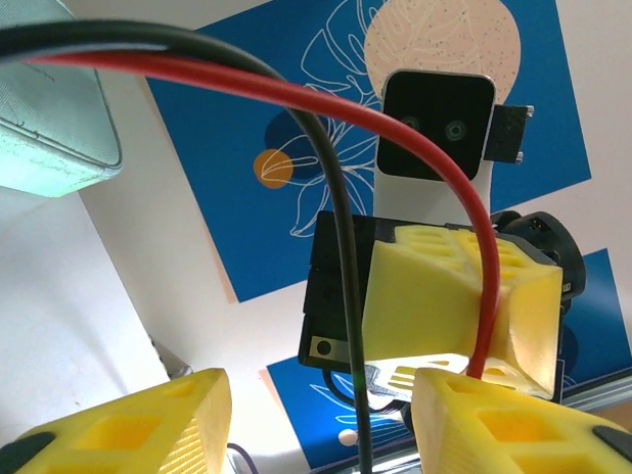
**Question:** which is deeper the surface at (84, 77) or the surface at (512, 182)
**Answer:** the surface at (512, 182)

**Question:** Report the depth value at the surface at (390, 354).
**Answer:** 0.096 metres

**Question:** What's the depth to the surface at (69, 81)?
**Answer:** 0.453 metres

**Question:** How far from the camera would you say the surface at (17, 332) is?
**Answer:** 0.378 metres

